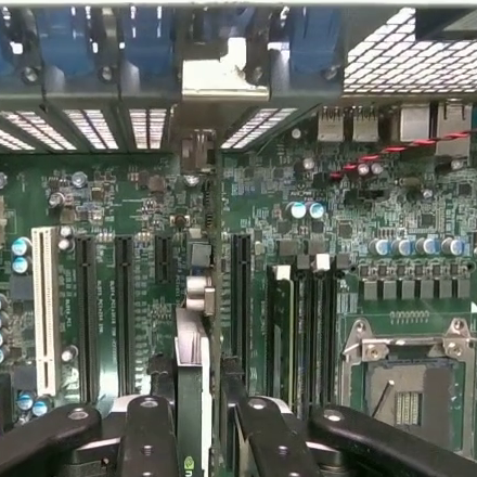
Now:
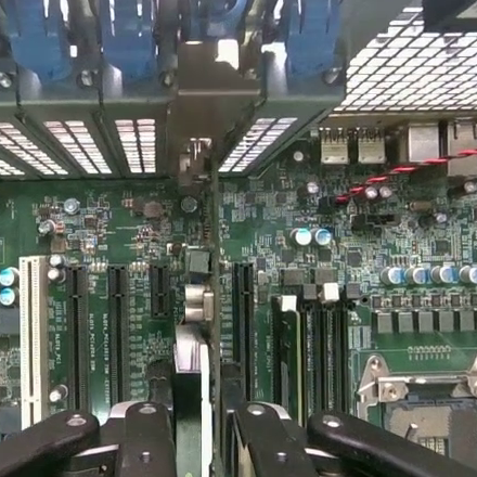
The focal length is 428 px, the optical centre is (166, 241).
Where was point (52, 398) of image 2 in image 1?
[64, 358]
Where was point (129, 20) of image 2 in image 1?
[149, 22]
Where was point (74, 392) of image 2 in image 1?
[84, 353]
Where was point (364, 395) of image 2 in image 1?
[349, 355]
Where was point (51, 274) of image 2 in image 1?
[61, 245]
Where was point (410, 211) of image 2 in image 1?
[399, 187]
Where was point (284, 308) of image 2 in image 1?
[279, 277]
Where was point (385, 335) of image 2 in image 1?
[370, 301]
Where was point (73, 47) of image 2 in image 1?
[94, 43]
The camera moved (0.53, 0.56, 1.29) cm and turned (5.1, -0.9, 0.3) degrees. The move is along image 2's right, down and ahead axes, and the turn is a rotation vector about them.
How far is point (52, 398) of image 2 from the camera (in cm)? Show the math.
In image 1: (64, 358)
Lens distortion: small
Without the rotation = (64, 358) rotated by (-5.1, 0.9, -0.3) degrees = (69, 400)
Shift in x = 69 - 52 = 17 px
Pixels from centre = 69 - 166 = -97 px
Depth = (focal length * move right - pixels from centre * move ahead) / shift = (428 * 0.53 - (-97) * 1.29) / 17 = (226.84 - (-125.13)) / 17 = 351.97 / 17 = 20.7 cm
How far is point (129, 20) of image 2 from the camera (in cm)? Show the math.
In image 1: (149, 22)
Lens distortion: small
Without the rotation = (149, 22) rotated by (-5.1, 0.9, -0.3) degrees = (155, 68)
Shift in y = 68 - 20 = 48 px
Pixels from centre = 68 - 241 = -173 px
Depth = (focal length * move down - pixels from centre * move ahead) / shift = (428 * 0.56 - (-173) * 1.29) / 48 = (239.68 - (-223.17)) / 48 = 462.85 / 48 = 9.6 cm
